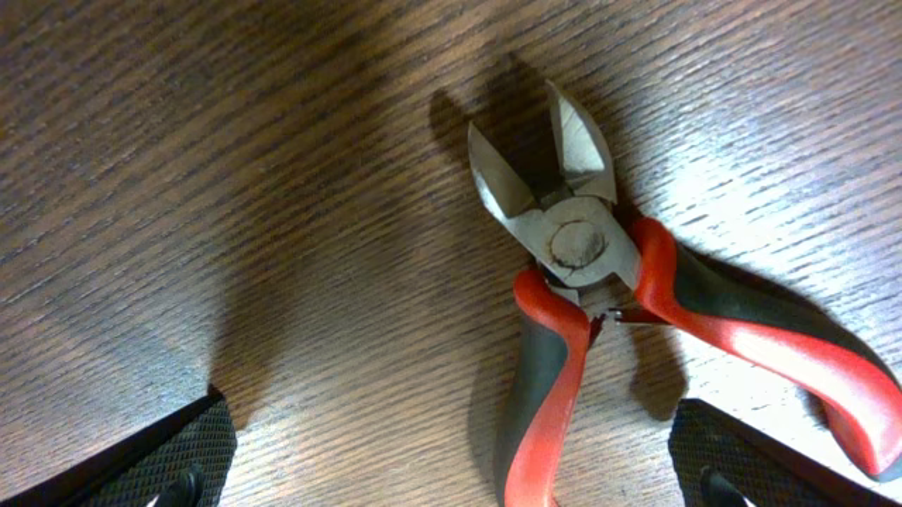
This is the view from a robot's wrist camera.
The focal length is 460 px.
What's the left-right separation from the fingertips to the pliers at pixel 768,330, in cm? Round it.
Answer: It's 5 cm to the right.
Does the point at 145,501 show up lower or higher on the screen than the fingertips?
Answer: In the photo, the point at 145,501 appears lower than the fingertips.
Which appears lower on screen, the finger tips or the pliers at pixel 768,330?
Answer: In the image, the finger tips appear lower than the pliers at pixel 768,330.
